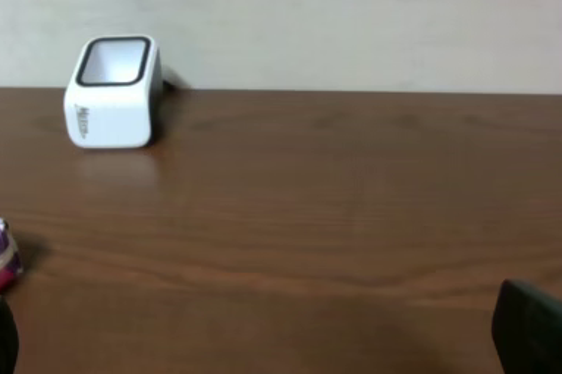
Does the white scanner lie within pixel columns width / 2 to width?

no

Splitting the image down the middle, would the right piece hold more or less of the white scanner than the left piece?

less

